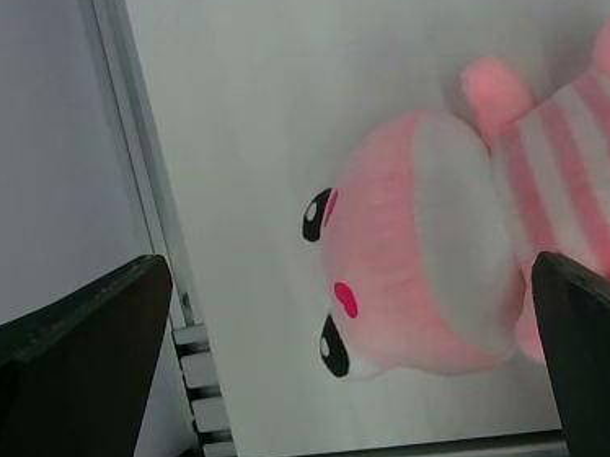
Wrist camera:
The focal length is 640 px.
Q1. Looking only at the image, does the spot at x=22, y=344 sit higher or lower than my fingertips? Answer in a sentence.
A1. In the image, the spot at x=22, y=344 appears lower than the fingertips.

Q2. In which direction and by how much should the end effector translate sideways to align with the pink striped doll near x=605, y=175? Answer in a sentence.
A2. The sideways correction needed to align the end effector with the pink striped doll near x=605, y=175 is 9.1 cm to the right.

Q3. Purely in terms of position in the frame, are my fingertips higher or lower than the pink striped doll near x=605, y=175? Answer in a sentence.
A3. The fingertips are lower in the frame.

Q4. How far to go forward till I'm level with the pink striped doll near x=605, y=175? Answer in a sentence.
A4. The pink striped doll near x=605, y=175 lies ahead of the gripper tips, along the gripper axis, by 6.9 cm.

